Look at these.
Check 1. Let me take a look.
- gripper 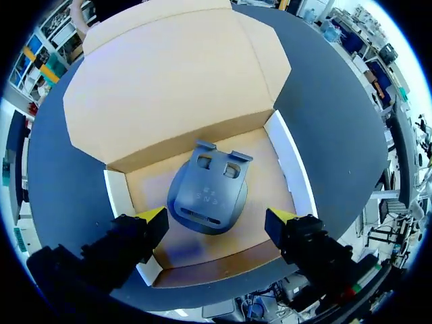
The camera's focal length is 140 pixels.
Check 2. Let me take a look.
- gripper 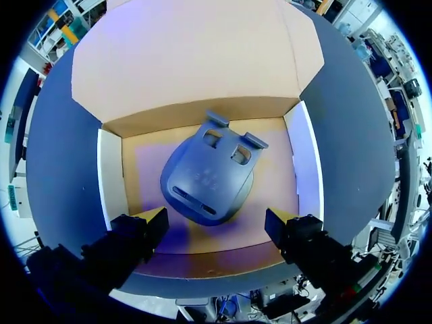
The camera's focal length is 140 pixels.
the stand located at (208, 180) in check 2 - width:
7.9 cm
